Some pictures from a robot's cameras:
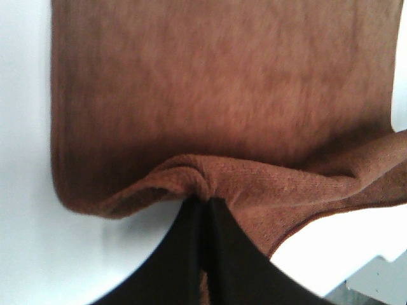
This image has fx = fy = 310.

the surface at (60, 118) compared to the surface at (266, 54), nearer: the surface at (60, 118)
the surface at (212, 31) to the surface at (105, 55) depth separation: 3 centimetres
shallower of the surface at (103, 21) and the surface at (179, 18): the surface at (103, 21)
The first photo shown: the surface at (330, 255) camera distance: 28 centimetres
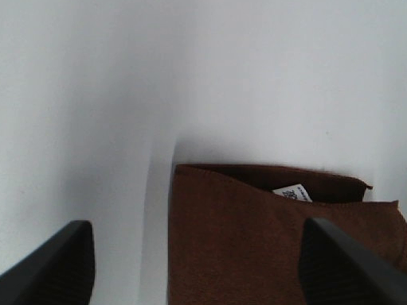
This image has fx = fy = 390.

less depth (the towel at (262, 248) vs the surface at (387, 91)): the towel at (262, 248)
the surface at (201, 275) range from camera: 24 centimetres
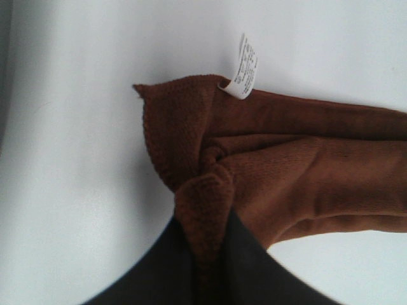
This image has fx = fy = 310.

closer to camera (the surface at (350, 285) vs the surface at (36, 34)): the surface at (36, 34)
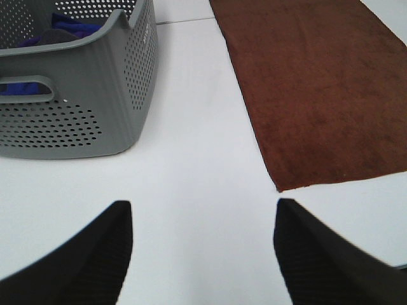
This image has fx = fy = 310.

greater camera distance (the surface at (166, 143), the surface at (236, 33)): the surface at (236, 33)
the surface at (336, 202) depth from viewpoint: 40 centimetres
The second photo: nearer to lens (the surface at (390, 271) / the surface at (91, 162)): the surface at (390, 271)
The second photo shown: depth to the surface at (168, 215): 26 centimetres
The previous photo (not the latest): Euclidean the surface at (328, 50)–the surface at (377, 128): 8 centimetres
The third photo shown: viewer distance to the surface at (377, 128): 27 centimetres
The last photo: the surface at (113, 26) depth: 33 centimetres
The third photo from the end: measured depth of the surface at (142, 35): 26 centimetres
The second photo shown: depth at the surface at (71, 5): 25 centimetres
